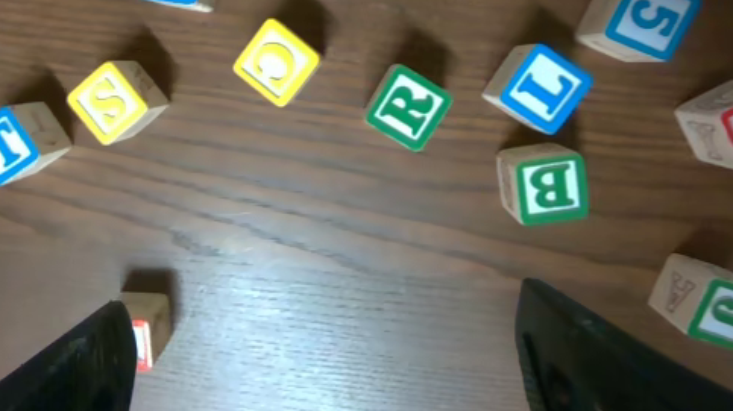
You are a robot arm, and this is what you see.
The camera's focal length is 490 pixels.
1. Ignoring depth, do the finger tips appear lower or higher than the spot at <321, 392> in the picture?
Higher
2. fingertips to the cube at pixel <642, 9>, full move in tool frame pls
Right 13.9 cm, up 4.0 cm, forward 14.1 cm
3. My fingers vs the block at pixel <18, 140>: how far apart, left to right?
Left 14.3 cm
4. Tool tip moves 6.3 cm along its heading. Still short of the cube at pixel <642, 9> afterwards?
Yep
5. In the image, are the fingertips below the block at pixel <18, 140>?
Yep
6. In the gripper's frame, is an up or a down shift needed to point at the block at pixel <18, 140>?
Down
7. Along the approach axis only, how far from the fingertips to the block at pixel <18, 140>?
Around 14.8 cm
